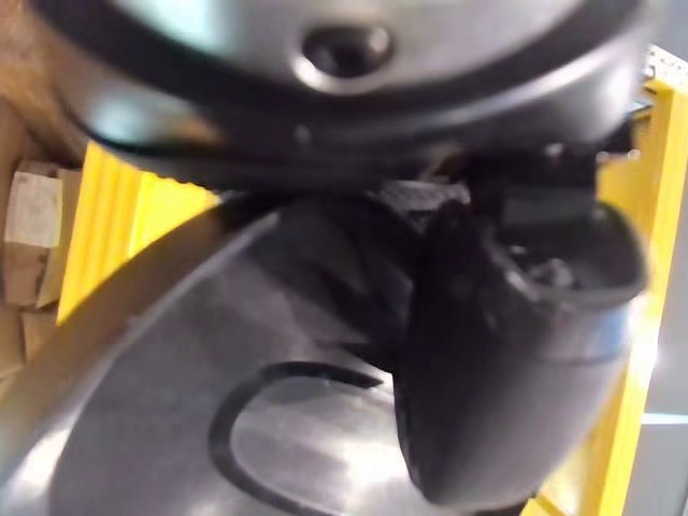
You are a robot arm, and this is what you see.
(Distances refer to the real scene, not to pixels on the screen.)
The distance of point column 216, row 418 from point column 373, row 294 is about 0.05 m.
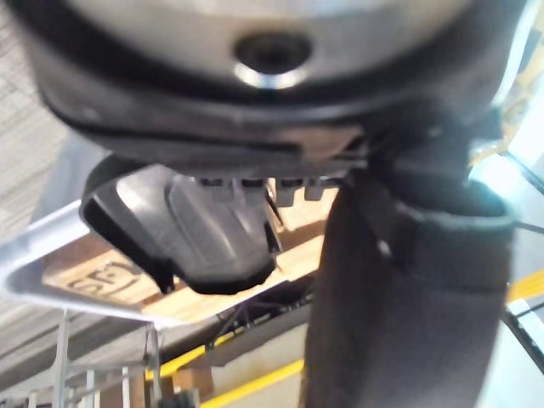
The distance of point column 280, row 170 from point column 368, row 363 is about 0.05 m.
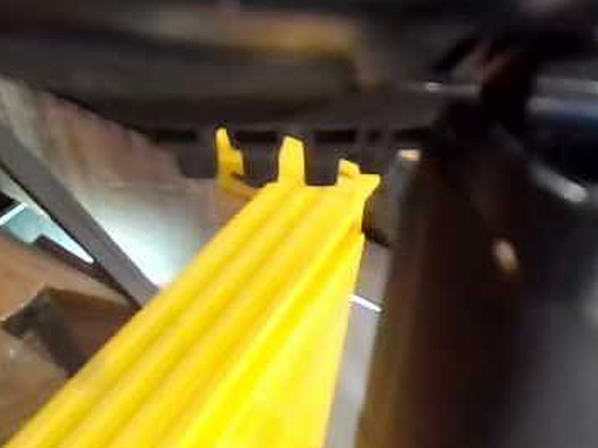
The distance of point column 413, row 409 from point column 434, row 95 is about 0.04 m.
